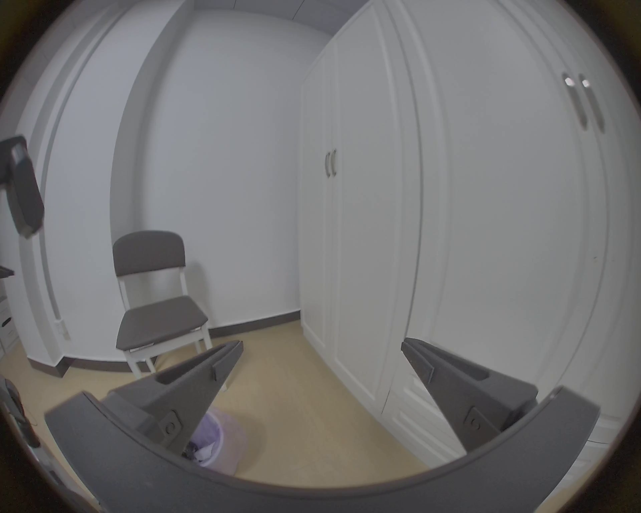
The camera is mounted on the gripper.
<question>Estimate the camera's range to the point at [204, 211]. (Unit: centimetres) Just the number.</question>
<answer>95.3</answer>
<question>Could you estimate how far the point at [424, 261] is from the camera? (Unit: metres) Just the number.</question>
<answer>0.377</answer>
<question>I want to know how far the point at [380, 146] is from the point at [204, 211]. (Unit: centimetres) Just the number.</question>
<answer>104.4</answer>
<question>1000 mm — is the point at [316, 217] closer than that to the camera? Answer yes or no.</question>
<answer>yes</answer>
